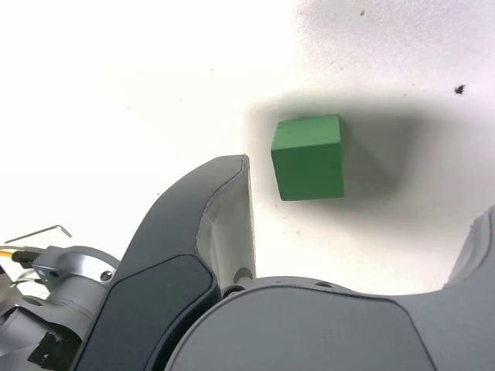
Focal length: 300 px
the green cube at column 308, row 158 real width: 4.0 centimetres
